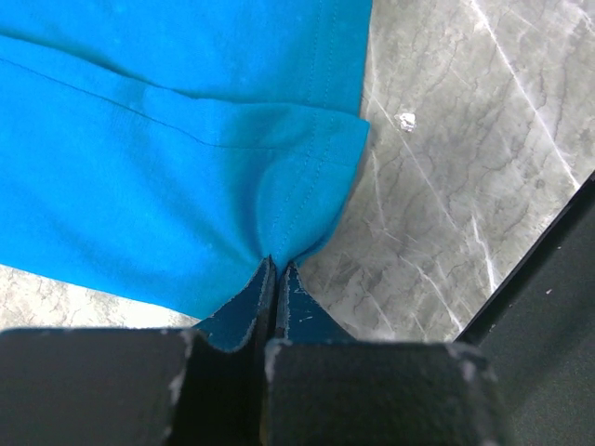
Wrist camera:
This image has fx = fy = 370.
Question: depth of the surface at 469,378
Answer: Approximately 1.2 inches

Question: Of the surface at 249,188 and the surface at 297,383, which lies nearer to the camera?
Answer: The surface at 297,383

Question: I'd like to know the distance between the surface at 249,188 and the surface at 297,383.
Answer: Approximately 5.0 inches

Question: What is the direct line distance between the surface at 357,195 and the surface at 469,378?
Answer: Approximately 4.9 inches

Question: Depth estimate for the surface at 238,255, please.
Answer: Approximately 6.0 inches

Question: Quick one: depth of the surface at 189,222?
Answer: Approximately 6.0 inches

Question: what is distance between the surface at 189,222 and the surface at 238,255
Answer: Approximately 1.0 inches

